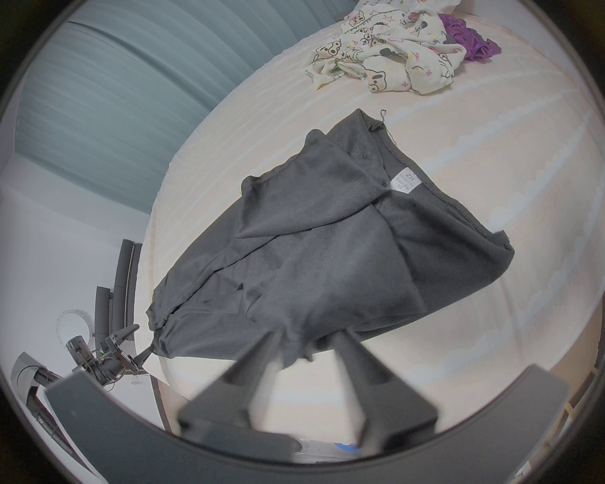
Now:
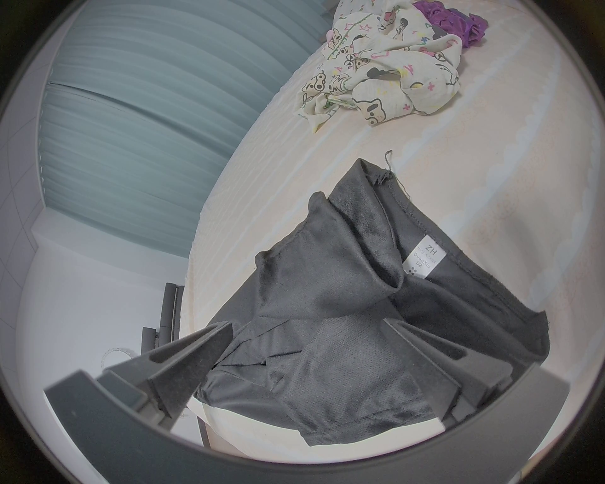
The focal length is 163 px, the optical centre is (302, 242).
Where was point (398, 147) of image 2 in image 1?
[391, 109]
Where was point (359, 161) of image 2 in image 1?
[359, 110]
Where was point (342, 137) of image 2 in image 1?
[343, 97]
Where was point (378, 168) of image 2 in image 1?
[373, 119]
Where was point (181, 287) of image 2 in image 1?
[138, 245]
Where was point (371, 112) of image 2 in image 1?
[374, 80]
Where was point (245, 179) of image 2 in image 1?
[231, 126]
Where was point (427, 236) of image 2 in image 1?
[408, 168]
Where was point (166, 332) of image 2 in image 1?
[121, 293]
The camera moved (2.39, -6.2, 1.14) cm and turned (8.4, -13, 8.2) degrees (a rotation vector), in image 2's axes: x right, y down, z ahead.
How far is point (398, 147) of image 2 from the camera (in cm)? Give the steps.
Match in image 1: (391, 109)
Lens distortion: too large to triangulate
Depth by eye ≈ 14.0 cm
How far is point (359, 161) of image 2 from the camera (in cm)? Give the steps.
Match in image 1: (359, 110)
Lens distortion: too large to triangulate
Depth by eye ≈ 14.7 cm
